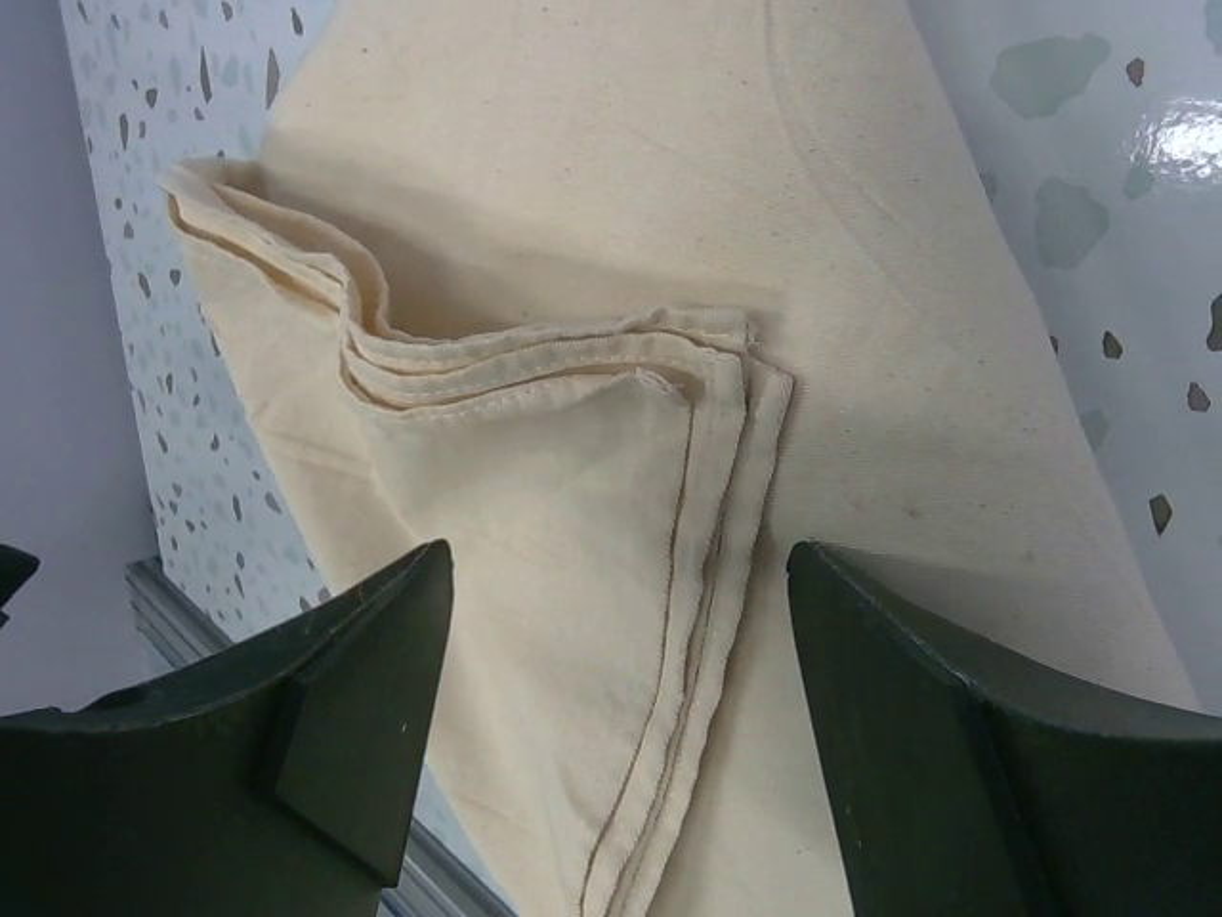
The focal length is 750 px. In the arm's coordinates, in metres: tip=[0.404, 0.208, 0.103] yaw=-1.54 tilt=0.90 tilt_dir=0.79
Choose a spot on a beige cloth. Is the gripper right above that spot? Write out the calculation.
Beige cloth: pixel (524, 373)
Going straight down, the gripper lands at: (678, 534)
Error right in the picture ~ -0.029 m
Error up in the picture ~ 0.034 m
Picture right, in the arm's axes = (cos(yaw), sin(yaw)) = (cos(-1.54), sin(-1.54)) = (0.031, -1.000)
Picture up, in the arm's axes = (-sin(yaw), cos(yaw)) = (1.000, 0.031)
Move = error right * picture right + error up * picture up = -0.029 * (0.031, -1.000) + 0.034 * (1.000, 0.031) = (0.033, 0.030) m
Target = tip + move = (0.404, 0.208) + (0.033, 0.030) = (0.437, 0.238) m
Distance to move = sqrt(0.033**2 + 0.030**2) = 0.045 m
Lined up (within 0.02 m)? 0.045 >= 0.02, so no
